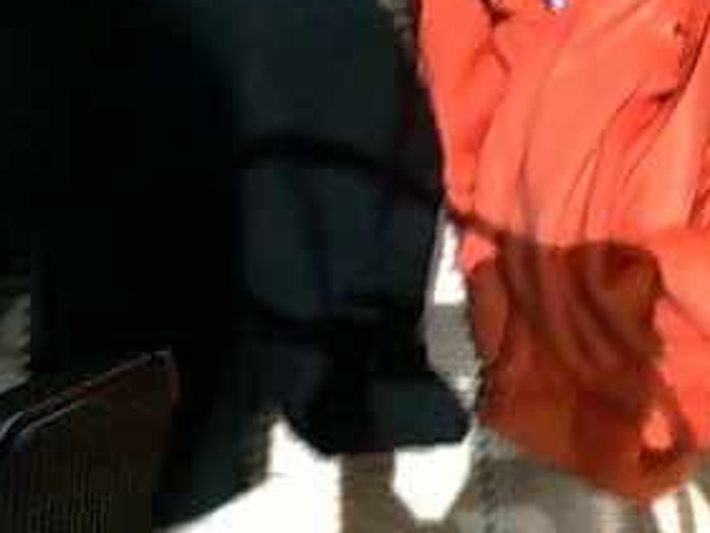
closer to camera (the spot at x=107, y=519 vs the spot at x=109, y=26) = the spot at x=107, y=519
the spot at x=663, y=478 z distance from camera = 27.4 cm
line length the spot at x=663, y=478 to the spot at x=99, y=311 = 15.9 cm
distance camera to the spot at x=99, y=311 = 22.8 cm
